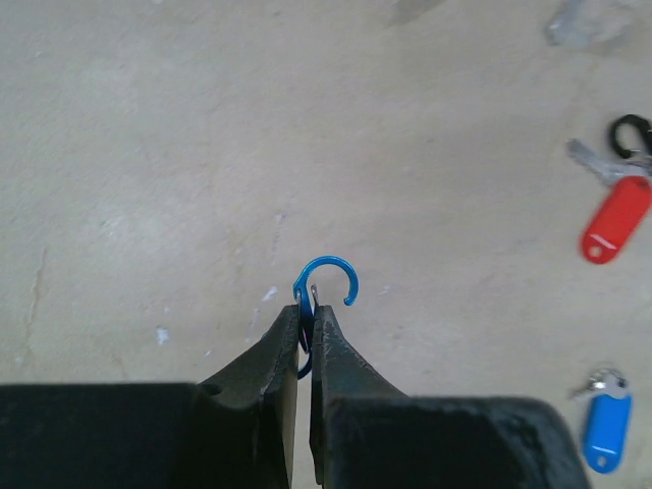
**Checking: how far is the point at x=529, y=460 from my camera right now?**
The point at x=529, y=460 sits about 29mm away.

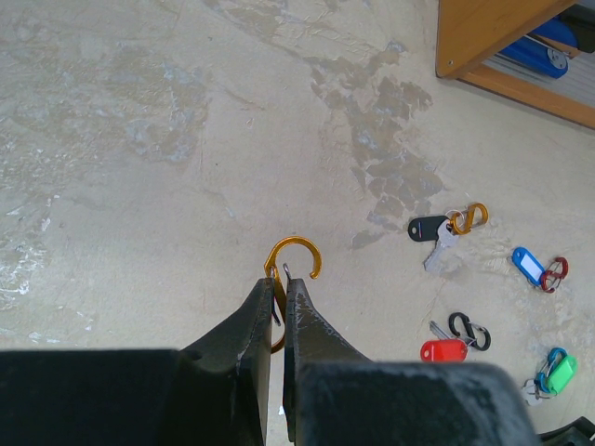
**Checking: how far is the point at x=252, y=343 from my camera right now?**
The point at x=252, y=343 sits about 81mm away.

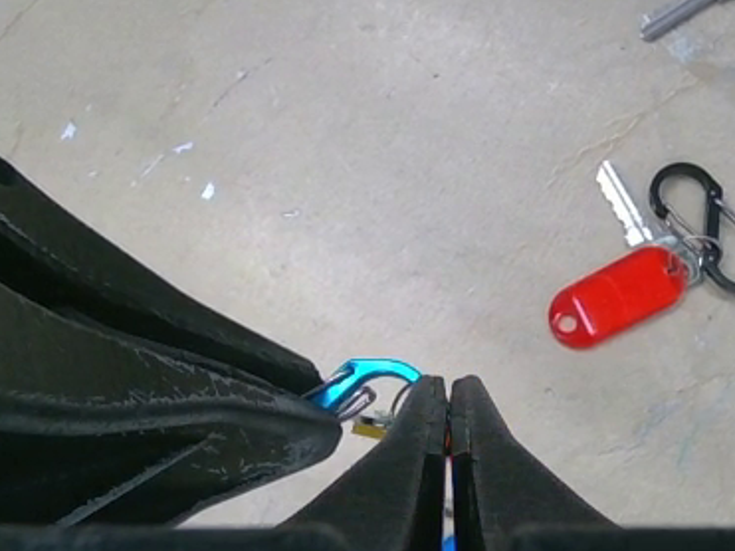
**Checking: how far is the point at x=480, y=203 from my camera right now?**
The point at x=480, y=203 sits about 280mm away.

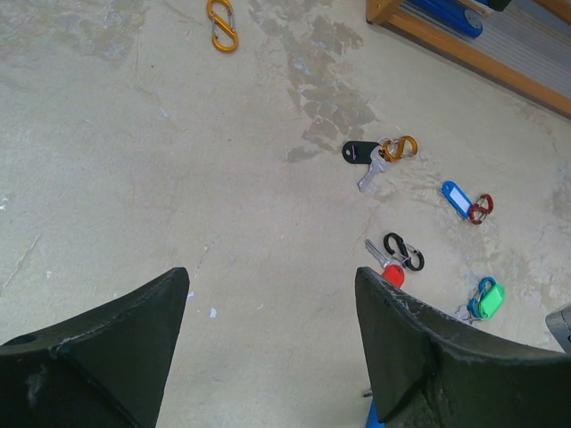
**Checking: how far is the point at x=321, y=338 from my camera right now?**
The point at x=321, y=338 sits about 289mm away.

